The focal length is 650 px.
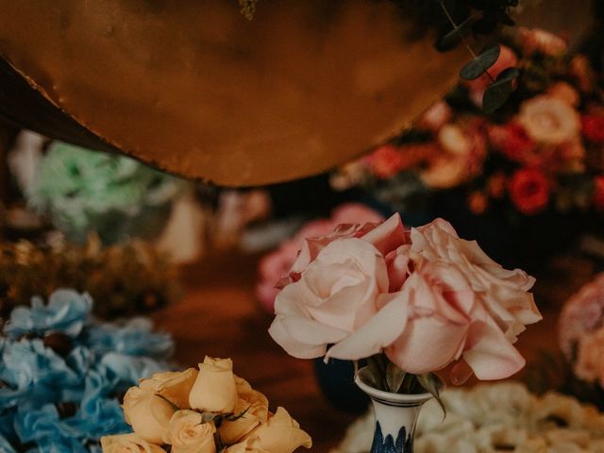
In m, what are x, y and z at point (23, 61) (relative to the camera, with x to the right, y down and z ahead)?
(-0.18, -0.11, 0.43)

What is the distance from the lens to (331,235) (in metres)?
0.42

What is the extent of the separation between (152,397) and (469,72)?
32cm

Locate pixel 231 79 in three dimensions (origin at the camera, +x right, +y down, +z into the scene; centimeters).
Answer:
(-6, -12, 52)

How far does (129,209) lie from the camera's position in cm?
111

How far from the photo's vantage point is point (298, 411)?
0.85 meters

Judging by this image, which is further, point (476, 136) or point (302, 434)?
point (476, 136)

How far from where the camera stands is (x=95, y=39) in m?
0.46

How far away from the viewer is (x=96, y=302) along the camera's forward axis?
848 mm

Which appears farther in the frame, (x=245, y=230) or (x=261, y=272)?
(x=245, y=230)

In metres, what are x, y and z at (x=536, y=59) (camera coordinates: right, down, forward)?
(0.41, -0.29, 1.14)

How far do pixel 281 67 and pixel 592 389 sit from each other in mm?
561

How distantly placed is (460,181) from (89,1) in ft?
2.83

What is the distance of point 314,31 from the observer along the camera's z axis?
54cm

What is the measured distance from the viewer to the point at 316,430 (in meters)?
0.80

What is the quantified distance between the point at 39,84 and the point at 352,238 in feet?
0.78

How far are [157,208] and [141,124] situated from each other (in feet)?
2.16

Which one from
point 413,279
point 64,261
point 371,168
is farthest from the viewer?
point 371,168

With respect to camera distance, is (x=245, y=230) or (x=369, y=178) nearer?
(x=369, y=178)

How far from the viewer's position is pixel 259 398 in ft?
1.47

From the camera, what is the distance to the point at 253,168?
56cm

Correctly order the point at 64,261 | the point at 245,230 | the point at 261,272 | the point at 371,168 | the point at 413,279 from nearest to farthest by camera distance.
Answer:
the point at 413,279, the point at 64,261, the point at 261,272, the point at 371,168, the point at 245,230

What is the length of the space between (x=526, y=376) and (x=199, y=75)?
61 cm
